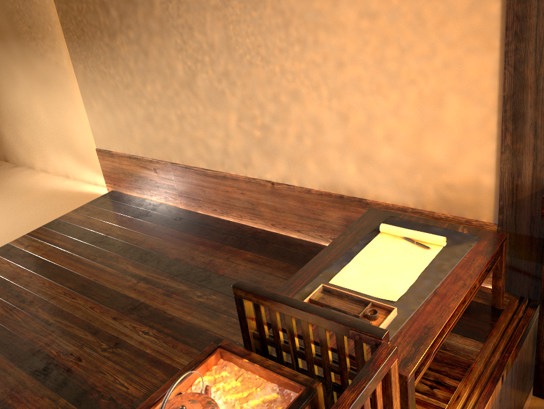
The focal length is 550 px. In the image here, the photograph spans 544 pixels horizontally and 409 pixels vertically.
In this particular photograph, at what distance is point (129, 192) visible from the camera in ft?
12.9

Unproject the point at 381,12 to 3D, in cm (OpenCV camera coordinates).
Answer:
(44, -77, 220)

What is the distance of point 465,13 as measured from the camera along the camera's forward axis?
2.01 meters

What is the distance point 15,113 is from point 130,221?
182cm

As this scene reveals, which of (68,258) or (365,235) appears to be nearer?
(365,235)

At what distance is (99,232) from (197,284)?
3.32 feet

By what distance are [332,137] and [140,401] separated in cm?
142

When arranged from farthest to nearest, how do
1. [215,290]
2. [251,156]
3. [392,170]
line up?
[251,156]
[215,290]
[392,170]

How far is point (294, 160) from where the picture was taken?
2834mm

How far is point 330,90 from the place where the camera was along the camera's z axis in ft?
8.25

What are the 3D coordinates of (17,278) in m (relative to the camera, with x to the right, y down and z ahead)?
(-1.41, 0.41, 3.08)

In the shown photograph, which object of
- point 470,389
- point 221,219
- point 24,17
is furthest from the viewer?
point 24,17

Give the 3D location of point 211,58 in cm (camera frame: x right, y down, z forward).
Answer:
(-32, -76, 289)

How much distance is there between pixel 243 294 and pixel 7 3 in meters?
3.31

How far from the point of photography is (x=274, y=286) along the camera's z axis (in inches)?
105

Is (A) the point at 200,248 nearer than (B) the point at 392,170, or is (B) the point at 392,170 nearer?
(B) the point at 392,170

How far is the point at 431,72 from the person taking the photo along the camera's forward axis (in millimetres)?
2186

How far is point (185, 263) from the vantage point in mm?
2975

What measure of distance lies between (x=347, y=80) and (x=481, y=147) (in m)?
0.64

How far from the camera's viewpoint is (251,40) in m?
2.67

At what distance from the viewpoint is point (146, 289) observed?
2802mm

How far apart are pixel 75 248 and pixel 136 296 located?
29.9 inches

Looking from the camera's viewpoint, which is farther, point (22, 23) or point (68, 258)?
point (22, 23)
